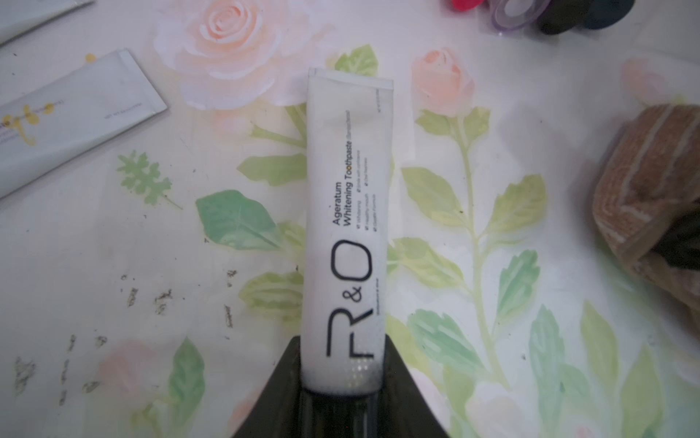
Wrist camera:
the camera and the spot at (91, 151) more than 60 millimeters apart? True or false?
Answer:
true
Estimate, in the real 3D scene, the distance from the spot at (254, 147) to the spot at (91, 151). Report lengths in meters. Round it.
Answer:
0.09 meters
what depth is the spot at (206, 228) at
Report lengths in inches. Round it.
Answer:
5 inches
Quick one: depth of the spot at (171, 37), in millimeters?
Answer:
156 millimeters
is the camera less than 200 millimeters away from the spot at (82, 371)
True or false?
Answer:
true
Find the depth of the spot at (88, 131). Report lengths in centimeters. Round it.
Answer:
14 centimeters
